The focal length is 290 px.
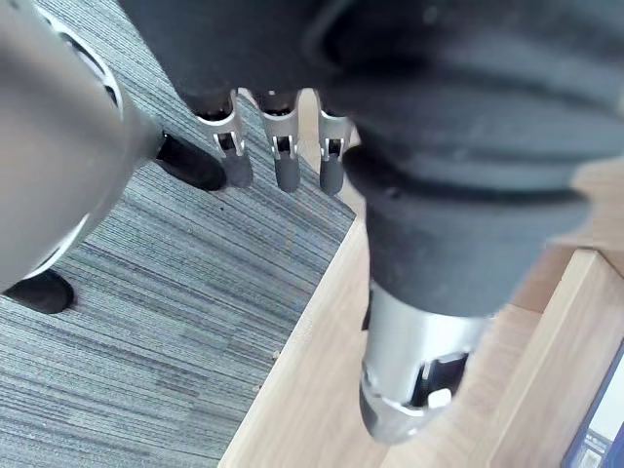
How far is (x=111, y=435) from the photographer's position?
55.8 centimetres

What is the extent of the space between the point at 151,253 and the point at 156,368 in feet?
0.737

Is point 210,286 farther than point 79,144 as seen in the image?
Yes

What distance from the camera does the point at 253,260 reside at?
0.611 meters

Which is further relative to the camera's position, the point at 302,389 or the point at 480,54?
the point at 302,389

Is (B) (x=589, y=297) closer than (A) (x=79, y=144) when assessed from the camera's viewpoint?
No

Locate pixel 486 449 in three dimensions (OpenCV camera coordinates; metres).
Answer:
(0.149, 0.187, 0.265)

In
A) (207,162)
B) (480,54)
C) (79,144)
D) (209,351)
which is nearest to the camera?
(480,54)

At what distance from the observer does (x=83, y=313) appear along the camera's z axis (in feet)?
1.696

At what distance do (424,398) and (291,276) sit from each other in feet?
1.931

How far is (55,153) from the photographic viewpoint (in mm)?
168

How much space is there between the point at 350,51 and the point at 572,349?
33.9cm

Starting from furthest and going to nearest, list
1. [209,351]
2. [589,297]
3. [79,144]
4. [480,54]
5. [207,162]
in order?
[209,351], [207,162], [589,297], [79,144], [480,54]

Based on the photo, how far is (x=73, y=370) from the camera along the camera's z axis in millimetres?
523

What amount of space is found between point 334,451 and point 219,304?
1.399 ft

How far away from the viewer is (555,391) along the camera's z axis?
264mm

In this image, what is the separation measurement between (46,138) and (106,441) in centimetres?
64.4

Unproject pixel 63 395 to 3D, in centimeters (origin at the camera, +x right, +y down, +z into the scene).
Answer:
(-45.8, 27.4, 52.1)

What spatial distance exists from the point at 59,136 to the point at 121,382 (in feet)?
1.813

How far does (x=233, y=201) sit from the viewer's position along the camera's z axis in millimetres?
581

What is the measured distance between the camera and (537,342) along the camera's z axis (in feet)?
0.899

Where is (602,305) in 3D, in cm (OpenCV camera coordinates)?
(26.1, 5.9, 27.2)

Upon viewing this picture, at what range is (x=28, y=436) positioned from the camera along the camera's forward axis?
50.7cm
